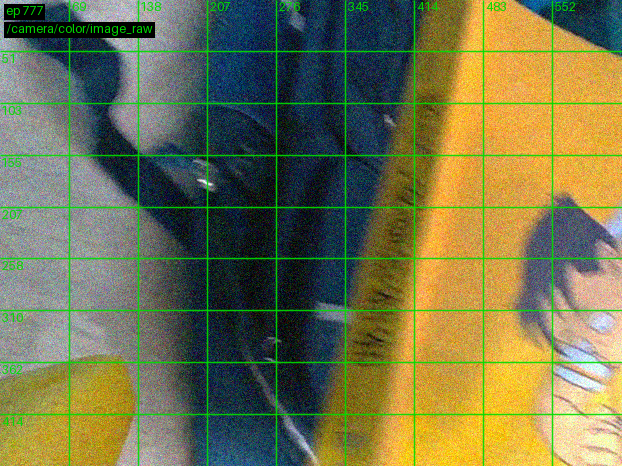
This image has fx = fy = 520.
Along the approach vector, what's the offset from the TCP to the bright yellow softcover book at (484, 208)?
0.033 meters more.

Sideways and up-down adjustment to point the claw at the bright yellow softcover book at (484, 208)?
Shift it 0.022 meters right and 0.018 meters up.

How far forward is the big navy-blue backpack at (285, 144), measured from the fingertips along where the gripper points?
I'd say 0.214 meters.

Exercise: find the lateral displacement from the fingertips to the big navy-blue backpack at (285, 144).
0.059 meters left.

